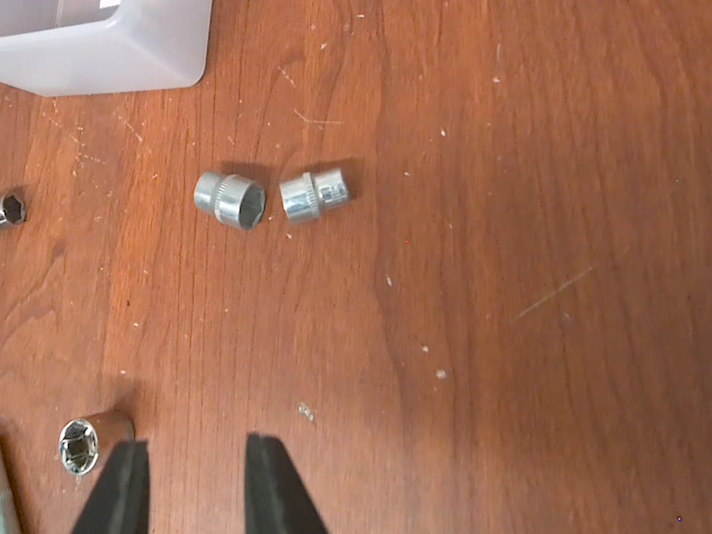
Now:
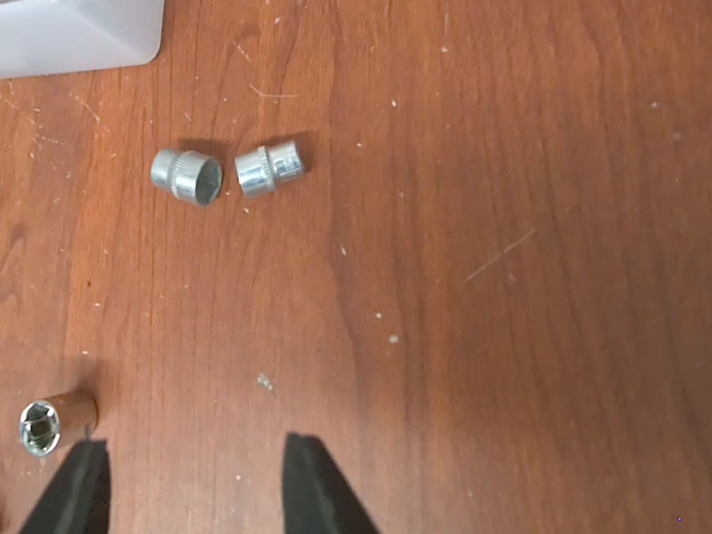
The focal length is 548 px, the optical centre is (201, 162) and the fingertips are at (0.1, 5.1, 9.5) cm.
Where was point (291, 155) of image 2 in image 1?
[337, 182]
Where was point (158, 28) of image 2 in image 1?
[203, 51]
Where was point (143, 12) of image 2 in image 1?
[190, 37]
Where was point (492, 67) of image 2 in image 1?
[547, 99]
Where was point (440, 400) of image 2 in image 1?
[490, 440]
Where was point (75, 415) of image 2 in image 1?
[113, 435]
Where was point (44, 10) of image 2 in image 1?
[97, 34]
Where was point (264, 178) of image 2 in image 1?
[309, 204]
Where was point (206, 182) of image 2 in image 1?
[249, 206]
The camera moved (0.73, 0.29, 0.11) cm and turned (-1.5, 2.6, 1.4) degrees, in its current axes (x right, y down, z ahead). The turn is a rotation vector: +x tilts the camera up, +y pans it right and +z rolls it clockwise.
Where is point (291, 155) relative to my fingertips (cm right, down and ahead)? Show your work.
Match in image 1: (337, 182)
Lens distortion: small
With the camera's turn undone = (337, 182) rotated by (1.5, -2.6, -1.4) degrees = (311, 165)
Disparity in x = 311 - 291 = 20 px
Pixels from centre = 311 - 201 = 110 px
Depth = (focal length * move right - pixels from centre * move ahead) / disparity = (548 * 0.73 - 110 * 0.11) / 20 = (400.04 - 12.1) / 20 = 387.94 / 20 = 19.4 cm
Right of the camera = (x - centre x) * depth / focal length = (291 - 201) * 19.4 / 548 = 3.2 cm
Down from the camera = (y - centre y) * depth / focal length = (155 - 162) * 19.4 / 548 = -0.2 cm
Offset = (right, down, depth) - fingertips = (3.2, -0.2, 19.4) - (0.1, 5.1, 9.5) = (3.1, -5.3, 9.9) cm
Between the fingers? no
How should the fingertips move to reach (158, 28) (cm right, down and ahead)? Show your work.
Match in image 1: (203, 51)
Lens distortion: small
With the camera's turn undone = (203, 51) rotated by (1.5, -2.6, -1.4) degrees = (175, 36)
Disparity in x = 175 - 158 = 17 px
Pixels from centre = 175 - 201 = -26 px
Depth = (focal length * move right - pixels from centre * move ahead) / disparity = (548 * 0.73 - (-26) * 0.11) / 17 = (400.04 - (-2.86)) / 17 = 402.9 / 17 = 23.7 cm
Right of the camera ~ -1.9 cm
Down from the camera ~ -5.4 cm
Offset = (right, down, depth) - fingertips = (-1.9, -5.4, 23.7) - (0.1, 5.1, 9.5) = (-2.0, -10.5, 14.2) cm
Between the fingers? no
